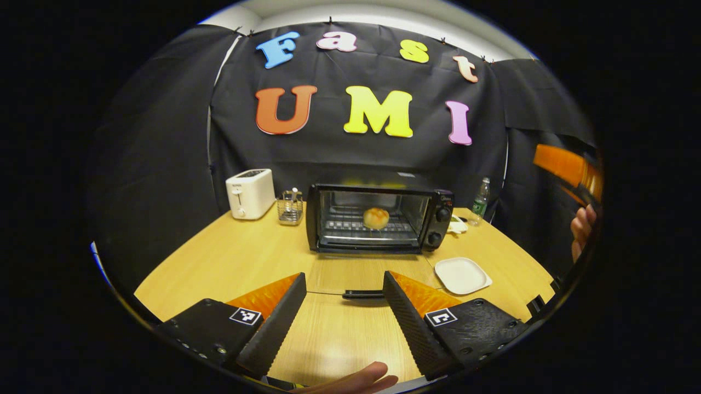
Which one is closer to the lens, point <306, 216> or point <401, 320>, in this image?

Point <401, 320>

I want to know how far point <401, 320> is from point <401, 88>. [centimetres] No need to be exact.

93 centimeters

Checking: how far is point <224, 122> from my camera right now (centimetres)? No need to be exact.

64 centimeters

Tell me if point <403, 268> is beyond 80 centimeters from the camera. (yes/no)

No

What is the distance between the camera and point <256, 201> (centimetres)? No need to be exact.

51 centimeters

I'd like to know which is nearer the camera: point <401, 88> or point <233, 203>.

Point <233, 203>

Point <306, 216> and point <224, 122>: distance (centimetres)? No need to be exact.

78 centimeters

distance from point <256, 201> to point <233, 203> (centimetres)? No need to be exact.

8 centimeters

